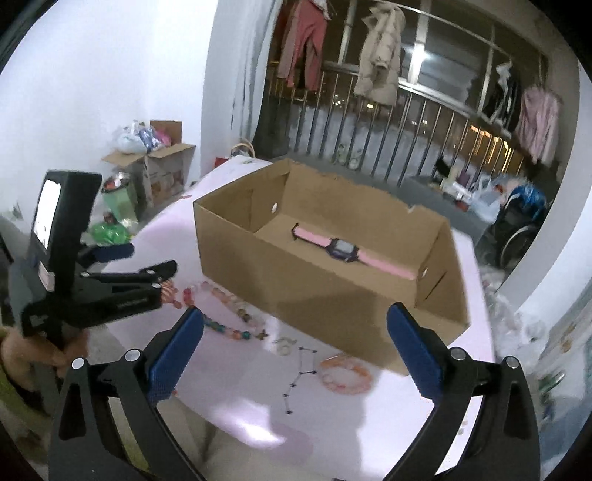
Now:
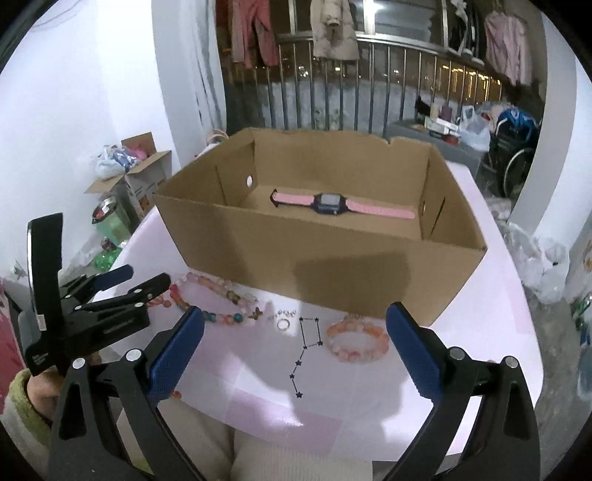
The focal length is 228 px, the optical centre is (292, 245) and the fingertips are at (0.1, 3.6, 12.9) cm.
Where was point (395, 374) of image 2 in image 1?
[371, 409]
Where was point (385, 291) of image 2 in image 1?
[376, 340]
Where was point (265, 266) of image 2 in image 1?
[276, 295]
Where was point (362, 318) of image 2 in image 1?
[353, 358]
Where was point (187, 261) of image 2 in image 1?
[205, 270]
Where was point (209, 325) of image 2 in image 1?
[217, 334]
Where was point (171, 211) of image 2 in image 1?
[203, 222]
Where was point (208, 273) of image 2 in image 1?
[223, 287]
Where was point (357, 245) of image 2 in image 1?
[359, 296]
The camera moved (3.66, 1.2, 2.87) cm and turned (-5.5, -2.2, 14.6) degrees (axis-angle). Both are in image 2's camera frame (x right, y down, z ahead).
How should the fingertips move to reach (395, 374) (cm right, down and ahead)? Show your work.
Same point in image 1: (371, 409)
Lens distortion: too large to triangulate
Depth ≈ 16.9 cm
Right of the camera ≈ 9.4 cm
Down from the camera ≈ 11.8 cm
From the fingertips = (right, down, depth) - fingertips = (9.4, 11.8, 16.9) - (0.1, 3.6, 12.9) = (9.3, 8.2, 4.0) cm
Is that point where the fingertips would close? no
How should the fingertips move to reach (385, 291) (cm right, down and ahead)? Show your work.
Same point in image 1: (376, 340)
Lens distortion: too large to triangulate
Depth ≈ 18.3 cm
Right of the camera ≈ 8.0 cm
Down from the camera ≈ 3.9 cm
From the fingertips = (right, down, depth) - fingertips = (8.0, 3.9, 18.3) - (0.1, 3.6, 12.9) = (7.9, 0.3, 5.4) cm
Is that point where the fingertips would close? no
